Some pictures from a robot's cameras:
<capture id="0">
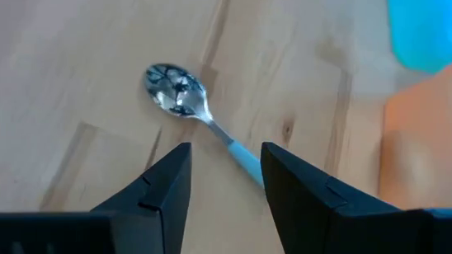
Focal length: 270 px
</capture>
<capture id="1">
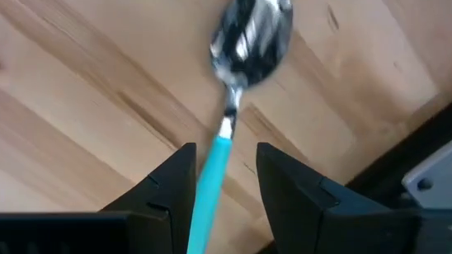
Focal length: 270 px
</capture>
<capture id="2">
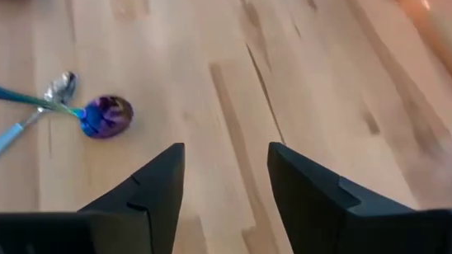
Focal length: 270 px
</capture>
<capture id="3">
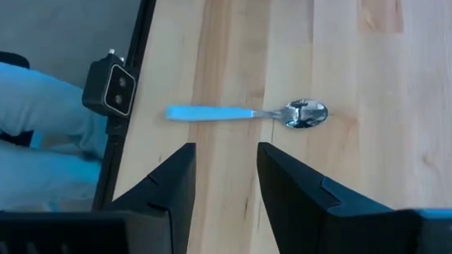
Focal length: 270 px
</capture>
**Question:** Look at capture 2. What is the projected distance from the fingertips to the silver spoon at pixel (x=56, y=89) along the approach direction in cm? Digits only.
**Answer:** 16.7

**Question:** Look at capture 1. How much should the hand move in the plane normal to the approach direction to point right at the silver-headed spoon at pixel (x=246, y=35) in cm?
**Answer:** right 0.8 and up 4.5

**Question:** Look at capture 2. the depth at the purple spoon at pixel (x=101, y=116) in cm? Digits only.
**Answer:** 24.7

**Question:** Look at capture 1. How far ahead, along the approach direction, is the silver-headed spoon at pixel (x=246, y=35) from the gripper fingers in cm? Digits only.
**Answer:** 4.0

